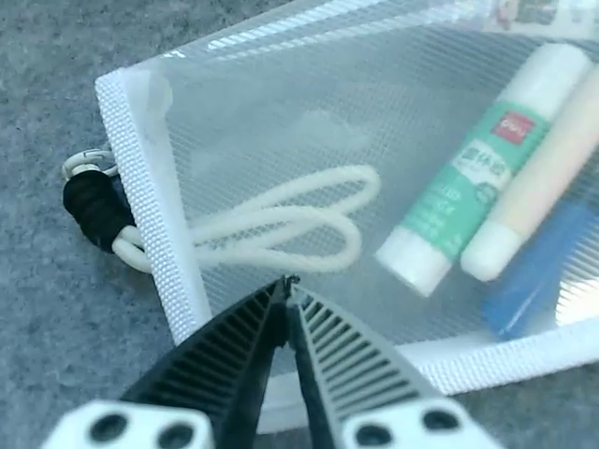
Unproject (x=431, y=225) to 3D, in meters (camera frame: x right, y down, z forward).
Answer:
(0.041, 0.000, 0.130)

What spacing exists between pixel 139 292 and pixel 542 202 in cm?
13.5

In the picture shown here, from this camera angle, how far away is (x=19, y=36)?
184 mm

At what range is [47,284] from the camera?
16.1 centimetres

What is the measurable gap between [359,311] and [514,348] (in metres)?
0.045

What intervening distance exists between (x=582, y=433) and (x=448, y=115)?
0.324ft

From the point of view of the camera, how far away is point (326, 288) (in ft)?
0.452

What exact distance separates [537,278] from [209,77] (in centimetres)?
12.9

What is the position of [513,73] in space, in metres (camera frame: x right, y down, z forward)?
(0.067, -0.048, 0.133)

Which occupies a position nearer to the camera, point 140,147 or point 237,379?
point 237,379

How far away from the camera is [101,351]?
0.499ft

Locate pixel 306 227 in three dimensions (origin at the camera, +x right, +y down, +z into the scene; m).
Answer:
(0.003, 0.001, 0.141)

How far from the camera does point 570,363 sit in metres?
0.116

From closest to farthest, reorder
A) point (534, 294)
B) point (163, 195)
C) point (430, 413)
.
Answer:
point (430, 413)
point (534, 294)
point (163, 195)

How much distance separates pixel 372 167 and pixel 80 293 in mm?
116

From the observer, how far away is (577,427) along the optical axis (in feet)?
0.377

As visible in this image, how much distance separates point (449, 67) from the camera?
0.138 m

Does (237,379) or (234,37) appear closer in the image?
(237,379)

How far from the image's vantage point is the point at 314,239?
0.140m

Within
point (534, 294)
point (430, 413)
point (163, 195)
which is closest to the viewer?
point (430, 413)

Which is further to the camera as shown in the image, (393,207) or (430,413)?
(393,207)

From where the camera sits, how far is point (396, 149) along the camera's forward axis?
0.138 m

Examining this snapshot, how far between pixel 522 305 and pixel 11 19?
0.233 metres
